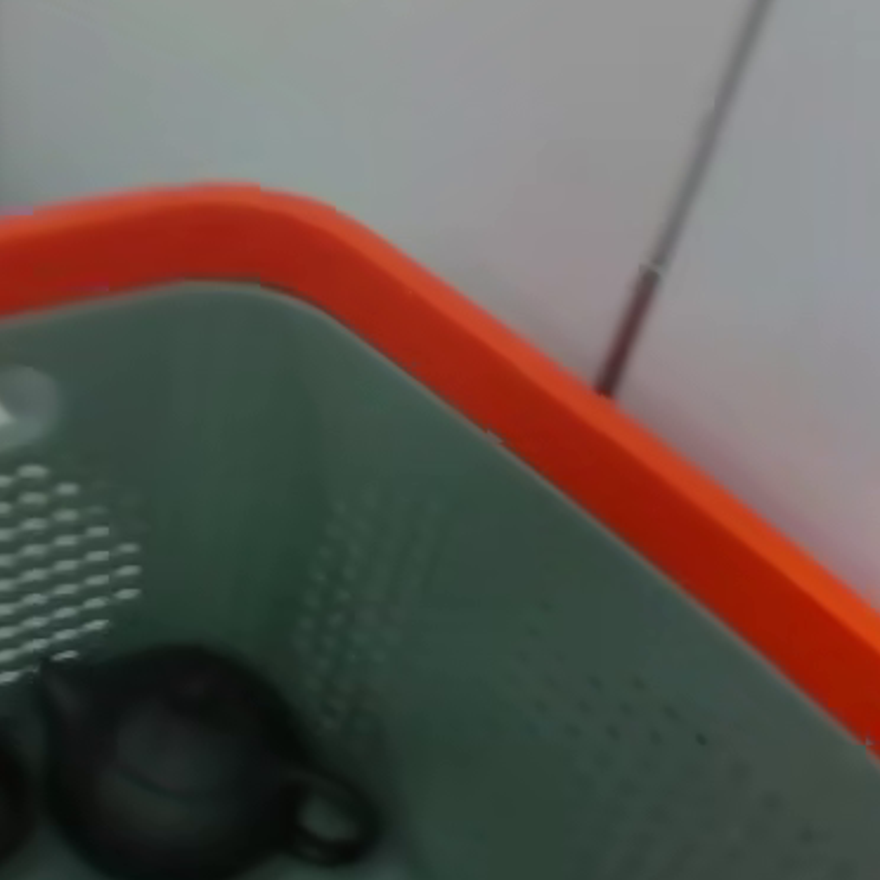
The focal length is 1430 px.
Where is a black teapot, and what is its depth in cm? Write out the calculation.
Location: (183, 779)
Edges: (48, 787), (303, 749)
Size in the image = √((303 - 48)² + (787 - 749)²) = 258 px
Actual size ≈ 7.7 cm
Depth = focal length · actual size / size in the image = 1430 · 7.7 / 258 = 42.7 cm
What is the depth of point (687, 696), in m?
0.325
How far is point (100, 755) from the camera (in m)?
0.414
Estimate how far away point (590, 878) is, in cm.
37.7
